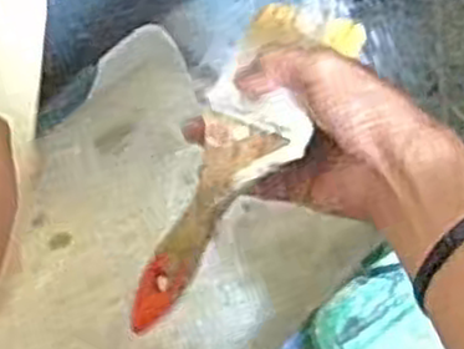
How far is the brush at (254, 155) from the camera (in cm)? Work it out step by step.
Opposite edges: (320, 14), (135, 333)
Real span parallel to the image plane: about 21.4 cm
Span in the image = sqrt((320 - 135)^2 + (333 - 14)^2) = 369 px
Focal length: about 920 px
Depth = focal length * real span / span in the image = 920 * 21.4 / 369 = 53.4 cm
